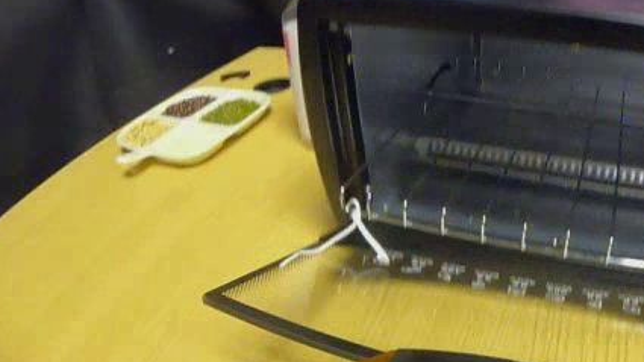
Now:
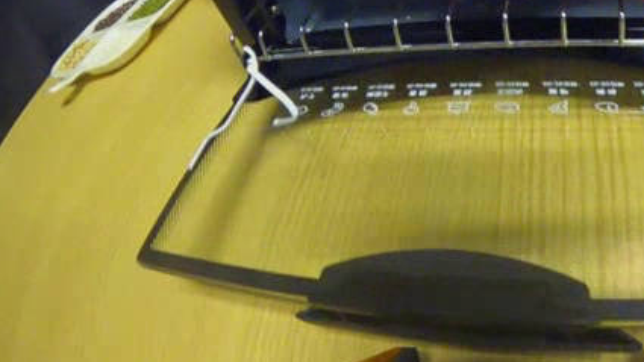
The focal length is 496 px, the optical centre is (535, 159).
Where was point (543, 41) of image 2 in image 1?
[591, 257]
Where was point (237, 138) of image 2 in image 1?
[306, 278]
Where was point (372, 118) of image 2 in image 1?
[439, 287]
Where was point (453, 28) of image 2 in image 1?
[518, 240]
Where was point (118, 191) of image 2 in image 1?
[178, 284]
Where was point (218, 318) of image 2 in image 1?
out of view
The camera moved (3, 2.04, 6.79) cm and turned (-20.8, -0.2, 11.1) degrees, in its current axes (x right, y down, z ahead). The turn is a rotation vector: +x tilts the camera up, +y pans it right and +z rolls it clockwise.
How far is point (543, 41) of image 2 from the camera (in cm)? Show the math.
Match in image 1: (591, 257)
Lens distortion: too large to triangulate
Estimated depth ≈ 22.1 cm
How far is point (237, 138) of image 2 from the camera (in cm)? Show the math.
Match in image 1: (306, 278)
Lens distortion: too large to triangulate
Estimated depth ≈ 25.0 cm
